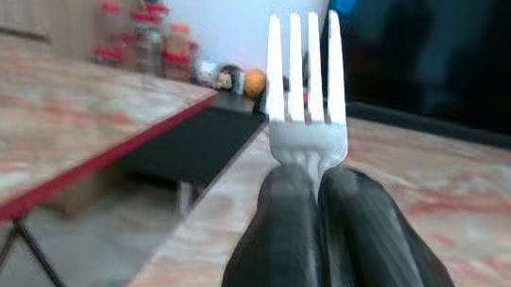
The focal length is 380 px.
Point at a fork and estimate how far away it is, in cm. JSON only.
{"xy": [310, 140], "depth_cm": 11.1}
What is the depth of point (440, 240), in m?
0.386
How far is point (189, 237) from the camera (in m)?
0.326
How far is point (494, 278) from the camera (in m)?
0.339
